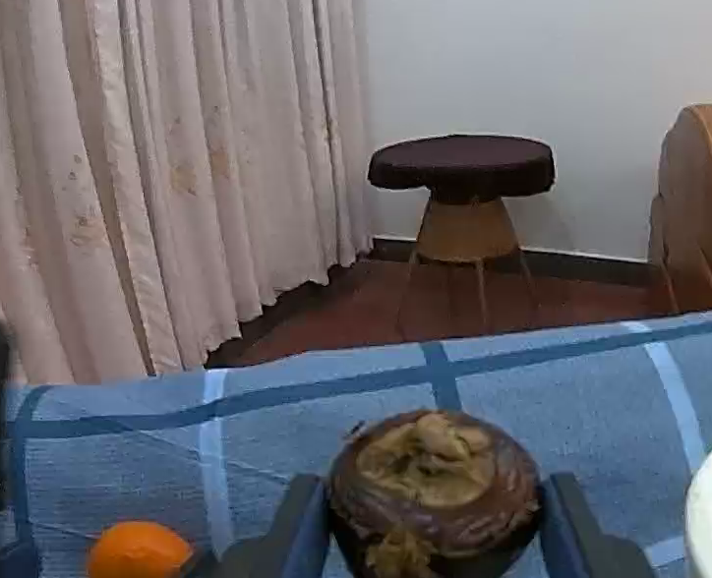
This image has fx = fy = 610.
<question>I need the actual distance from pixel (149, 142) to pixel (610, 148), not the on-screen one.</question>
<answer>1.67 m</answer>
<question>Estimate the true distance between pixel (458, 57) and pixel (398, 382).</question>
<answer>2.26 m</answer>
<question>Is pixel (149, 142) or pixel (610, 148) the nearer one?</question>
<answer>Pixel (149, 142)</answer>
